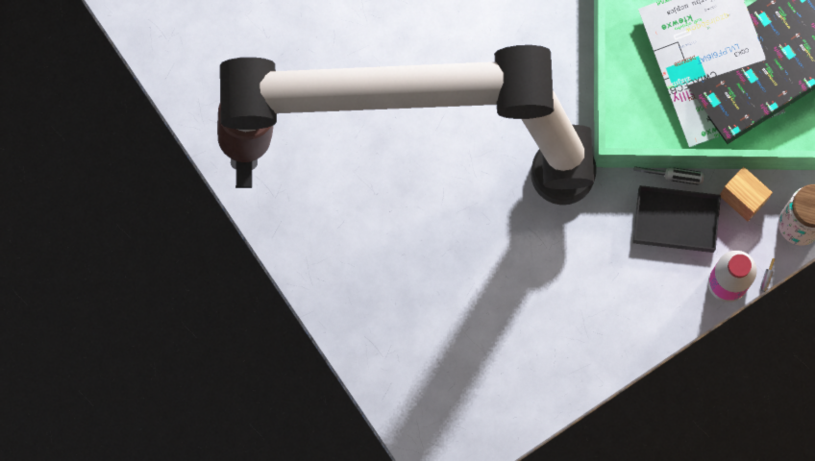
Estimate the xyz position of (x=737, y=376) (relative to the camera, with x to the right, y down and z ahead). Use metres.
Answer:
(0.532, 0.236, 4.040)

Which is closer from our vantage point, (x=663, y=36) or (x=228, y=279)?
(x=663, y=36)

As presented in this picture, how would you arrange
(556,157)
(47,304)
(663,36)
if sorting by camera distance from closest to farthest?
(556,157) → (663,36) → (47,304)

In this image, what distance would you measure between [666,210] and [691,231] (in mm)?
45

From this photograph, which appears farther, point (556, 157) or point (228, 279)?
point (228, 279)

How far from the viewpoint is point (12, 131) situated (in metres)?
4.119

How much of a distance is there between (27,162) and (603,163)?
1.117 m

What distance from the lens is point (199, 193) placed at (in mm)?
4098

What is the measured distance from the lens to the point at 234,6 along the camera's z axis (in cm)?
350.2

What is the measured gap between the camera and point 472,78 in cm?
296.1

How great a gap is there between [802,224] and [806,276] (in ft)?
2.506

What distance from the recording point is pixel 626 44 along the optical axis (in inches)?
137.40

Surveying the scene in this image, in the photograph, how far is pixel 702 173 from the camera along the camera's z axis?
11.285ft

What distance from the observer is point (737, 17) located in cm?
344.5

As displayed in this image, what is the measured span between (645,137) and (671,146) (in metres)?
0.038

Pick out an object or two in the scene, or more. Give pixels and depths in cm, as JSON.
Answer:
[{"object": "tray", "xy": [677, 219], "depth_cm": 343.8}, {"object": "screwdriver", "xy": [677, 175], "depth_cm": 343.7}]

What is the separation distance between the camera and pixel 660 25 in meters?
3.458

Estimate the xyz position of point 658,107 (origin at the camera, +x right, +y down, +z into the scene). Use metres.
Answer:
(0.348, -0.171, 3.471)
